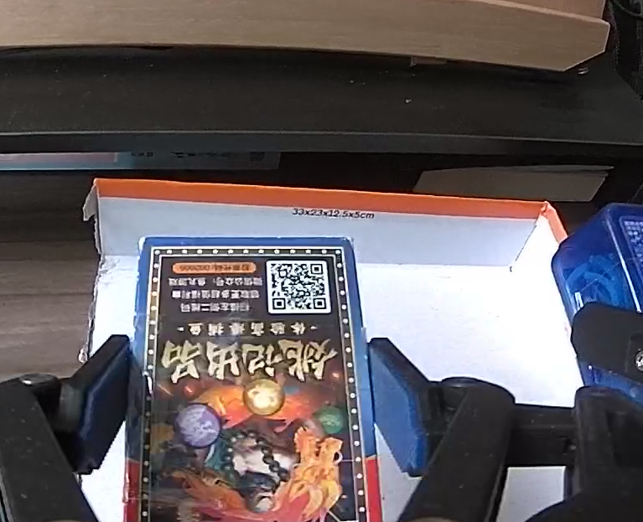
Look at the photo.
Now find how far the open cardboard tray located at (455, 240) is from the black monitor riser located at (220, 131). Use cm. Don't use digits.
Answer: Thirteen centimetres.
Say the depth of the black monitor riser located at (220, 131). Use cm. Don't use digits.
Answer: Twenty-six centimetres.
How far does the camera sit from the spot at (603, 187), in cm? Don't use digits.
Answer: Thirty-nine centimetres.
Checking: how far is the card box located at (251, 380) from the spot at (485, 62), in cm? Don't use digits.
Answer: Twenty-five centimetres.
